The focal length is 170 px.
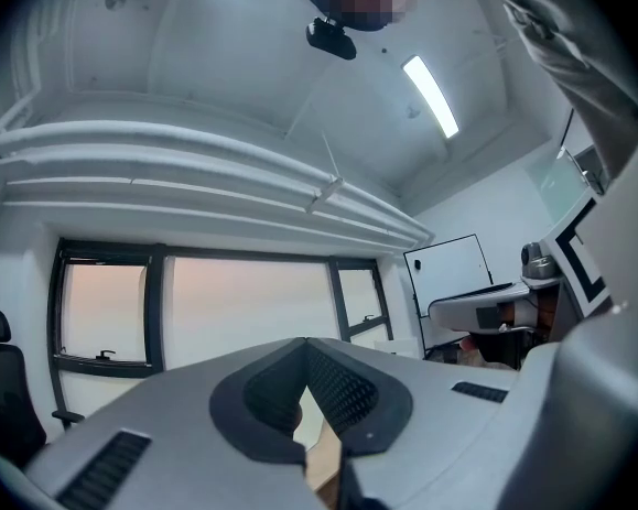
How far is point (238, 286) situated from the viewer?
124.2cm

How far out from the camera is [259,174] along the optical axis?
0.909 m

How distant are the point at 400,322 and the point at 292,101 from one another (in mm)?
2901

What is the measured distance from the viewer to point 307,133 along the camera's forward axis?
5.594ft

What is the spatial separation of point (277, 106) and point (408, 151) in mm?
1984

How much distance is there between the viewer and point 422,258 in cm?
200.4

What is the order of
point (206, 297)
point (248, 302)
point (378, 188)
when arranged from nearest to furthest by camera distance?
point (206, 297)
point (248, 302)
point (378, 188)

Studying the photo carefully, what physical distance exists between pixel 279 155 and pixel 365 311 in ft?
6.212

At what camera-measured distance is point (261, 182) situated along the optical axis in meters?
0.919

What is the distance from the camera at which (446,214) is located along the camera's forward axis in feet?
8.032

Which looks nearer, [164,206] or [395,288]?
[164,206]

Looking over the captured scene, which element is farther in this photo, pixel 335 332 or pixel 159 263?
pixel 335 332

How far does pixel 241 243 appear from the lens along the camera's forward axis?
3.859ft

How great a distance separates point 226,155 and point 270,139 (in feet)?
3.474

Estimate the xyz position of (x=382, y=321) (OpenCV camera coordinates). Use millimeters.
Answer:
(872, 893, 2099)

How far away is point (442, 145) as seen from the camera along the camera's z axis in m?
2.066

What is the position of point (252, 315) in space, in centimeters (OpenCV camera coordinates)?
(-53.1, 49.3, 123.4)

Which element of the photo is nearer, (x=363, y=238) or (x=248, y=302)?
(x=248, y=302)

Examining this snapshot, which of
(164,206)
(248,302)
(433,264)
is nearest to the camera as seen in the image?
(164,206)

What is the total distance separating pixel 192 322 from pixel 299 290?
958 mm

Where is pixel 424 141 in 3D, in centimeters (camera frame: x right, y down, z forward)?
(160.5, -169.5, 199.6)

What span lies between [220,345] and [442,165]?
4027mm

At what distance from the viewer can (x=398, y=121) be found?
1.674 m
